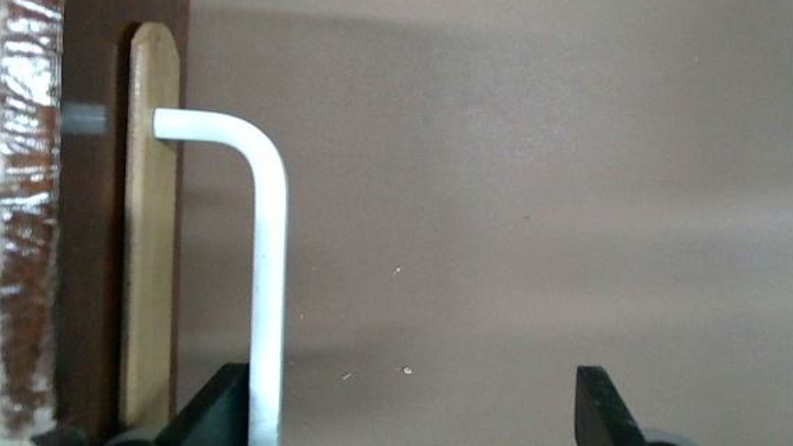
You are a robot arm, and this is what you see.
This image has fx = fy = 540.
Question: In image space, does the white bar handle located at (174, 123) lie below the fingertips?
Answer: no

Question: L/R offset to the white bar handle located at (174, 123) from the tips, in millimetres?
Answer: 56 mm to the left

